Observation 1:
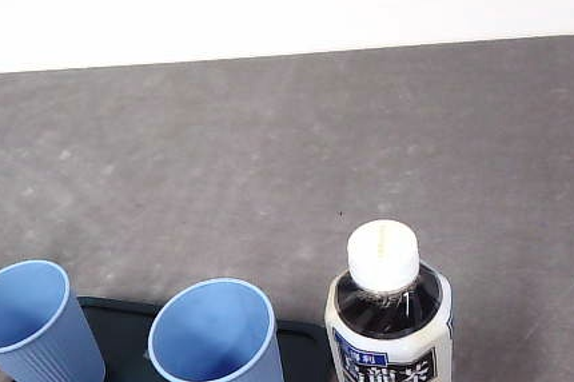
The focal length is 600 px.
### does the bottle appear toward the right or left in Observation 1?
right

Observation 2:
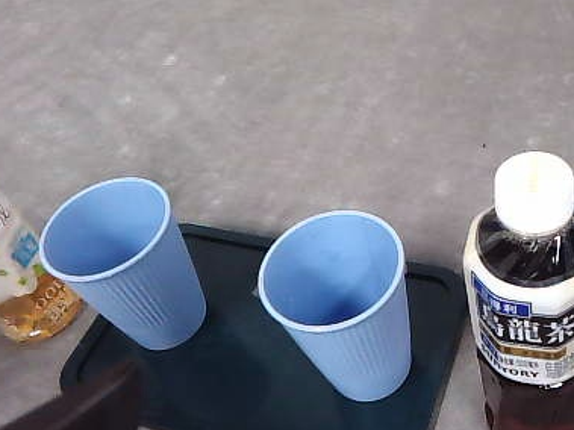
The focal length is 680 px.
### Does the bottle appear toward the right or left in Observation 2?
right

